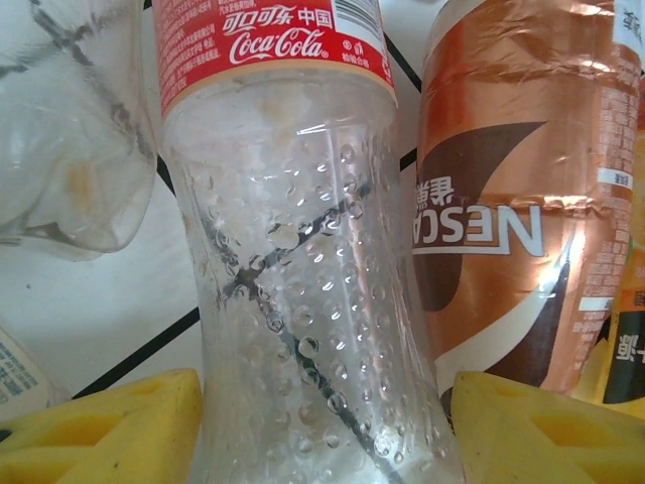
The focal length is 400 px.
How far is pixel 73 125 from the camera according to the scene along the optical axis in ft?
0.423

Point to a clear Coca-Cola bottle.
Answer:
(303, 253)

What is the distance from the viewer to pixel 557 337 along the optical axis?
9.4 cm

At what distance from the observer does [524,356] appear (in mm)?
95

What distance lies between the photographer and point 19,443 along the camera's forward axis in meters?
0.061

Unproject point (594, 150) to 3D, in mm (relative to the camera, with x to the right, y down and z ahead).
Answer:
(64, -22, 92)

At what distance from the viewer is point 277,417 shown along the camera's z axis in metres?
0.084

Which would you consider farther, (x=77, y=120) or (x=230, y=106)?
(x=77, y=120)

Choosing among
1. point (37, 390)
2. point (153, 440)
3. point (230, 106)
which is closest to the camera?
point (153, 440)

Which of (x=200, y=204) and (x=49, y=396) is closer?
(x=200, y=204)

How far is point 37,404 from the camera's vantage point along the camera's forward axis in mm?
114

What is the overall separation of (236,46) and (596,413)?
10.3 centimetres

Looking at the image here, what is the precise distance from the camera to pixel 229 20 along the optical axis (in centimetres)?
9.1

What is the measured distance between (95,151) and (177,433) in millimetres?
95

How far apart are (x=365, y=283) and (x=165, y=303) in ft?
0.230

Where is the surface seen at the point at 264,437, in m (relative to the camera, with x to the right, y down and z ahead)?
(-0.012, 0.041, 0.084)

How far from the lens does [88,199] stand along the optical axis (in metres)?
0.126

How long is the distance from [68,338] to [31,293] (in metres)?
0.017
